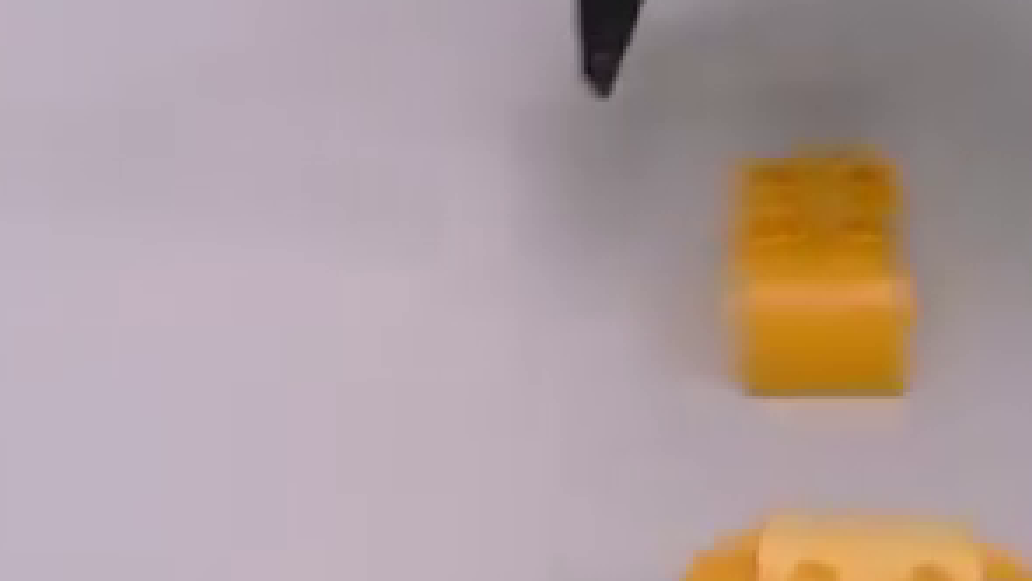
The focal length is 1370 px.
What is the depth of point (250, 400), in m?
0.28
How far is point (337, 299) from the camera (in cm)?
29.8
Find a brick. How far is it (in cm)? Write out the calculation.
Pixel: (823, 288)
Edge pixels: (725, 272), (907, 272)
Apparent size = 907 - 725 = 182 px
Real size: about 3.4 cm
Depth = focal length * real size / apparent size = 1370 * 3.4 / 182 = 25.6 cm
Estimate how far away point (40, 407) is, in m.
0.28
